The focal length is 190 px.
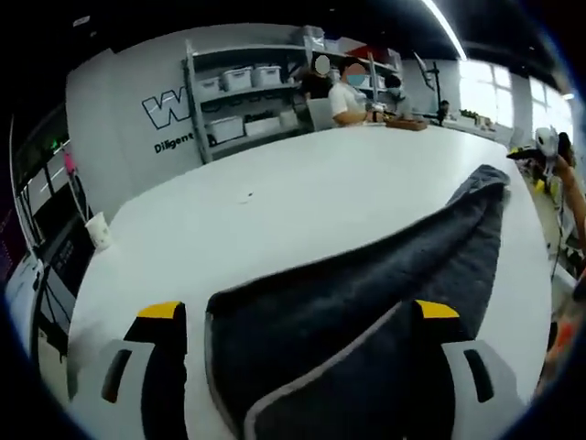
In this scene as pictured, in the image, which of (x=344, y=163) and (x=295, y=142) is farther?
(x=295, y=142)

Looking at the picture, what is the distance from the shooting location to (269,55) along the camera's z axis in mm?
1917

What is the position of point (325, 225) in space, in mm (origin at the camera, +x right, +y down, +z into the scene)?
(41, 8, 282)

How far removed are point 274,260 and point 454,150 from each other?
2.793 ft

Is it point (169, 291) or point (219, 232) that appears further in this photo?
point (219, 232)

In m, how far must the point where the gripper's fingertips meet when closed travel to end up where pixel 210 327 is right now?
0.100

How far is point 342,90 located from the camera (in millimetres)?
1285

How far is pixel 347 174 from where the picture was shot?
44.2 centimetres

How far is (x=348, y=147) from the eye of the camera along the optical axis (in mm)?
690

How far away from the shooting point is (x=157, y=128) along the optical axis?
5.682ft

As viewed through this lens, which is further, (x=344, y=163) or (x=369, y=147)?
(x=369, y=147)

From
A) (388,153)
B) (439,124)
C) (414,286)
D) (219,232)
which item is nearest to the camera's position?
(414,286)

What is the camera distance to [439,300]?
0.444 feet

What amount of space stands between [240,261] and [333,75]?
10.348ft

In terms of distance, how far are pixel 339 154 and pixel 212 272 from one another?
538mm

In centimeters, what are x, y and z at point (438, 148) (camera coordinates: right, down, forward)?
(59.6, -30.5, 62.1)

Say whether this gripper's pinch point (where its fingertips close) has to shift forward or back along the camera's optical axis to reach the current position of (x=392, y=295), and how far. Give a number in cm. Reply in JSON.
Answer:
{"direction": "forward", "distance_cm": 2.5}

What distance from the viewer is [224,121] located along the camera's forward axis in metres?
1.923

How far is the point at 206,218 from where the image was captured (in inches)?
14.14

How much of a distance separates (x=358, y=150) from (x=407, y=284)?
1.892 feet

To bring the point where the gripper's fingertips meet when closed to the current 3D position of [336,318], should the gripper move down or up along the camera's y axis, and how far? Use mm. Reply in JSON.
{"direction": "down", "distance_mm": 29}

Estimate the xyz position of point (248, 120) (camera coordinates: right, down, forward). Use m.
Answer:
(-0.684, -1.406, 2.432)

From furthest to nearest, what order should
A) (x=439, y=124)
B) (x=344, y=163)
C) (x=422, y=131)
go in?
(x=439, y=124) > (x=422, y=131) > (x=344, y=163)

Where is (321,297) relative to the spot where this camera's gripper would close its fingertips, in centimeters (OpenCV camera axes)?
(2.5, 1.9, 4.0)

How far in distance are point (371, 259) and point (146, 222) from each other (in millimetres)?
525

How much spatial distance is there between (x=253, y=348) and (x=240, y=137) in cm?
231.6

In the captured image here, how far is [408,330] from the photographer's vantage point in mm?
122
